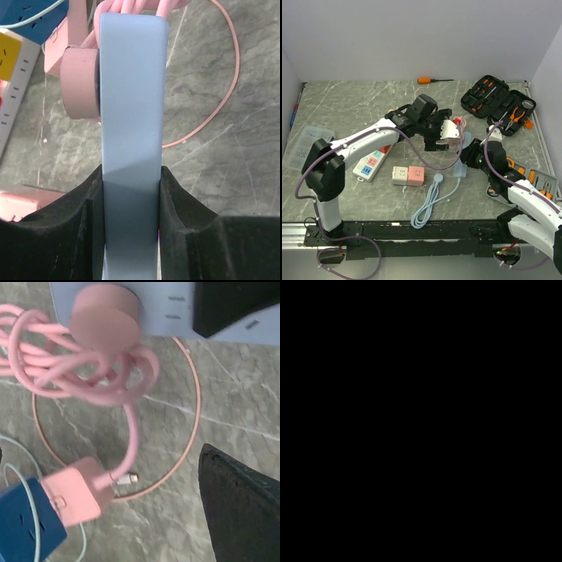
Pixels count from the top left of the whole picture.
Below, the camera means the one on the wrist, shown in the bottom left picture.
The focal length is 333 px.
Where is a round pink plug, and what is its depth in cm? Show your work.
Pixel: (104, 316)
Edge pixels: (71, 313), (140, 328)
Apparent size = sqrt((140 - 71)**2 + (328 - 313)**2) = 71 px
Actual size ~ 3.4 cm
Depth = focal length * actual size / apparent size = 333 * 3.4 / 71 = 15.9 cm
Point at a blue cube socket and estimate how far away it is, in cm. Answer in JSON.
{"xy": [18, 528], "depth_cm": 24.3}
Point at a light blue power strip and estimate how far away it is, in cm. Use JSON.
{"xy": [167, 285], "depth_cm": 16.0}
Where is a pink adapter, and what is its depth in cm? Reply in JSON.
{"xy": [76, 490], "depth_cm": 25.8}
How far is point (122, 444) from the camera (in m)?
0.32
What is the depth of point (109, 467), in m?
0.32
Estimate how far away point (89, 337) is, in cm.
17.1
